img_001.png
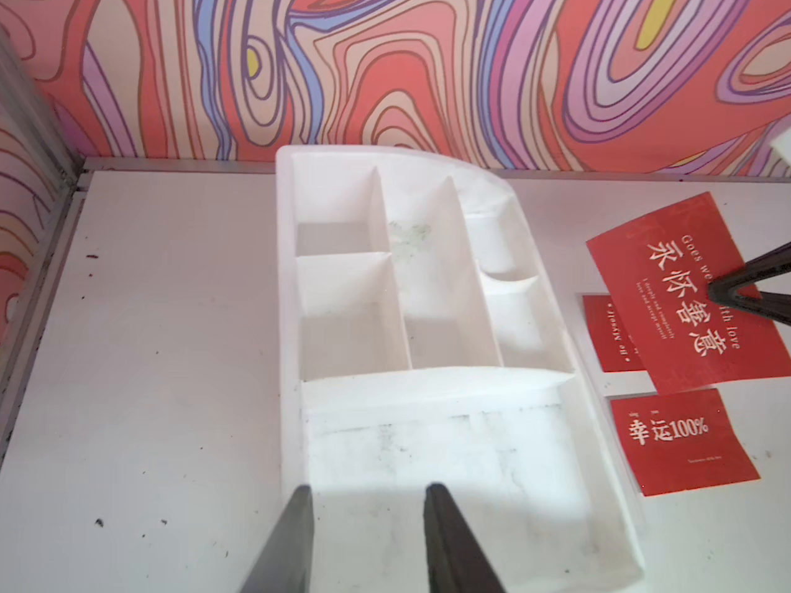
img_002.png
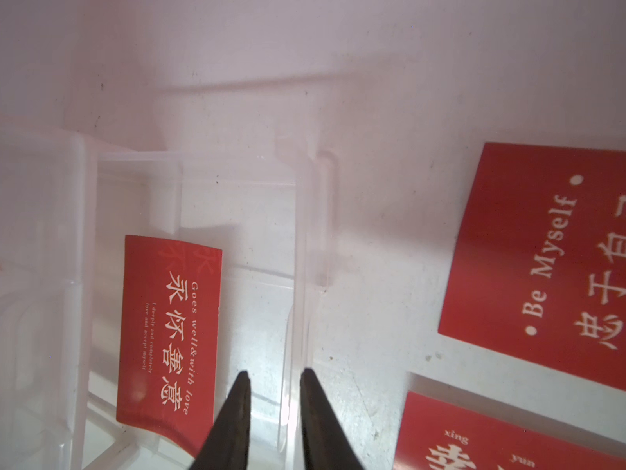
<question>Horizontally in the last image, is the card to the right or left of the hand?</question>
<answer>Left.</answer>
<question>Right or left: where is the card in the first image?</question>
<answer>Right.</answer>
